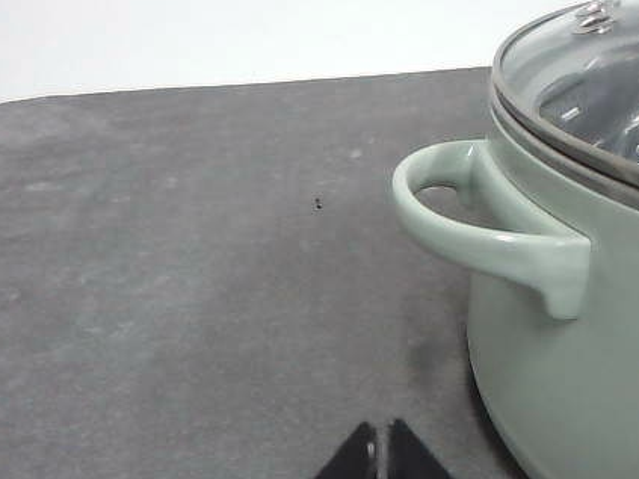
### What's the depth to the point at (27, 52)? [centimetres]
Close to 71.2 cm.

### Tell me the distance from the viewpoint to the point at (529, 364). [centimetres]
21.2 cm or so.

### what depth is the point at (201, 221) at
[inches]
Estimated at 18.7 in.

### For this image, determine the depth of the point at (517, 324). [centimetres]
It's about 21.2 cm away.

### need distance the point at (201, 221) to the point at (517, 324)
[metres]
~0.300 m

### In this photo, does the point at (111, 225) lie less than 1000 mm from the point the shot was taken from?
Yes

